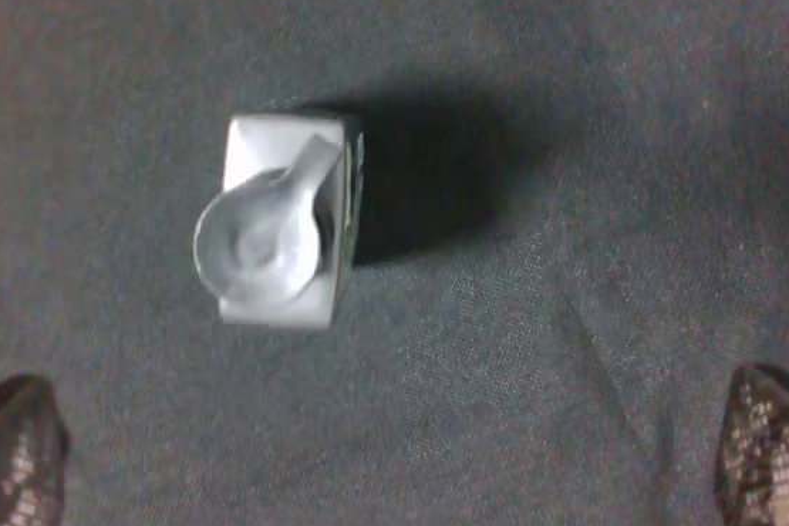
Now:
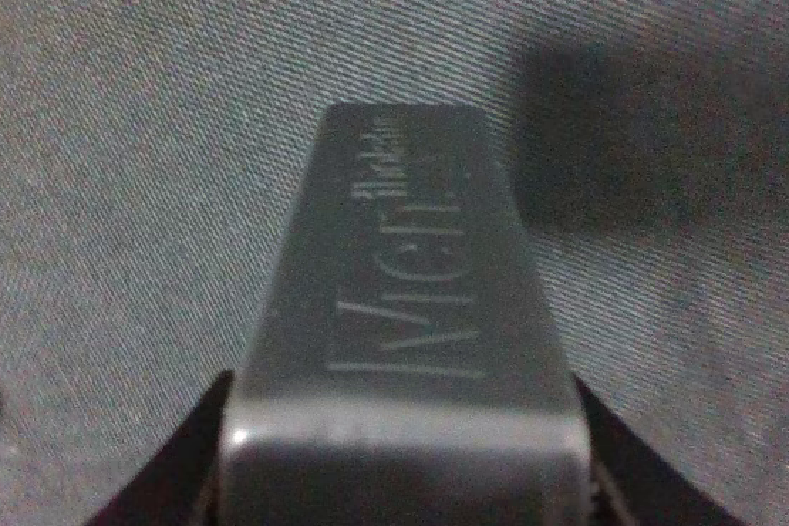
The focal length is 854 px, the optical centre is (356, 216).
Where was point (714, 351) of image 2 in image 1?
[597, 366]
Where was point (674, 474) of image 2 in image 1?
on the gripper
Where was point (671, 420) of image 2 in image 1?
[574, 424]
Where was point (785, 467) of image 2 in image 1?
[670, 461]
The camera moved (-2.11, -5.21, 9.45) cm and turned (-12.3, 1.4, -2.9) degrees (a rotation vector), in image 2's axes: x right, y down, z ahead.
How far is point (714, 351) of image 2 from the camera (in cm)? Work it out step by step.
Same point in image 1: (597, 366)
Lens distortion: small
Corrected for the turn = (597, 366) rotated by (12.3, -1.4, 2.9) degrees = (568, 192)
Disparity in y = 192 − 351 = -159 px
Pixels from centre = 192 − 216 = -24 px
Depth = (focal length × move down − pixels from centre × move ahead) / disparity = (854 × (-5.21) − (-24) × 9.45) / (-159) = (-4449.34 − (-226.8)) / (-159) = -4222.54 / (-159) = 26.6 cm
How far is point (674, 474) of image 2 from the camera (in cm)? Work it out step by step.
Same point in image 1: it moves with the camera, so can't triangulate
Depth by eye ≈ 10.1 cm
